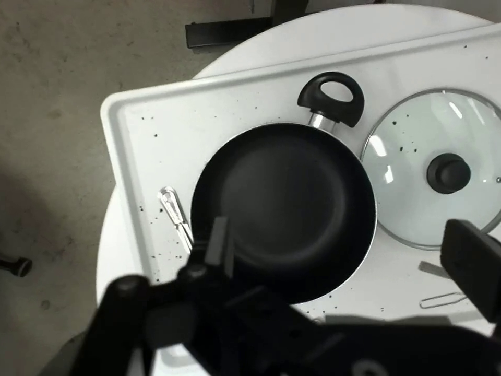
How wide does the hand have to open to take the round black knob located at (x=448, y=173)?
A. 6.0 cm B. 3.7 cm
A. 6.0 cm

